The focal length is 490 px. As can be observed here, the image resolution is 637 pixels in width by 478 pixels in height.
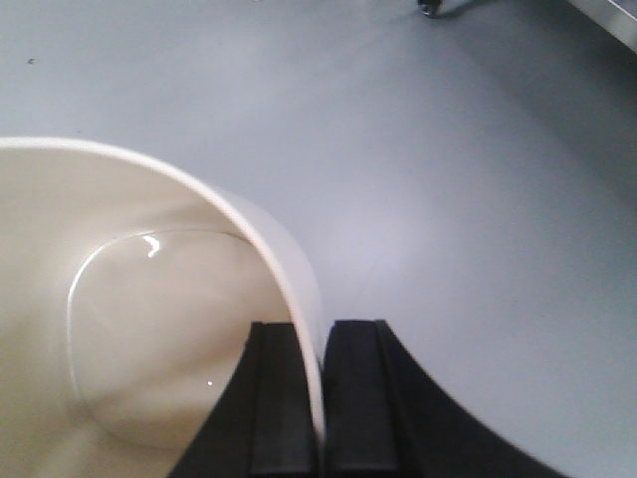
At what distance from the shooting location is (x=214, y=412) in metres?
0.083

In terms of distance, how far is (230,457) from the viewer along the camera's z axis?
7.2 centimetres

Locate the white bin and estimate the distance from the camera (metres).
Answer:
[149, 299], 0.171 metres

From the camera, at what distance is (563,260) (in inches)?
43.44

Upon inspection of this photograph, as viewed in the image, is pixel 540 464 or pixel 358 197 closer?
pixel 540 464

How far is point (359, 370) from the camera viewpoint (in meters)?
0.093

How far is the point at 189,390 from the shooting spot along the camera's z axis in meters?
0.168

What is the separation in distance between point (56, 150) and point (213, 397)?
0.093 m

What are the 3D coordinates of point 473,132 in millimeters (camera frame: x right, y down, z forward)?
(401, -233, 1278)

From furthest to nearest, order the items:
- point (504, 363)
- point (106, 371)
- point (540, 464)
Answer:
point (504, 363) → point (106, 371) → point (540, 464)

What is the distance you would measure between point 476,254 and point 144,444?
1.054 metres

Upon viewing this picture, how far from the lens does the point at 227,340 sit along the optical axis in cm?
16.8

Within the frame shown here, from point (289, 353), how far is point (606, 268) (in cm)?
117.6

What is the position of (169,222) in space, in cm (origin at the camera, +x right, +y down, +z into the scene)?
(-4.9, 0.0, 16.2)

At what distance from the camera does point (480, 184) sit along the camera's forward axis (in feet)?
3.976

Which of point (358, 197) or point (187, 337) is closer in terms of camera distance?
point (187, 337)

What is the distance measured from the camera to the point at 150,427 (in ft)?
0.550

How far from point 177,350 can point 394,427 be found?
0.111 metres
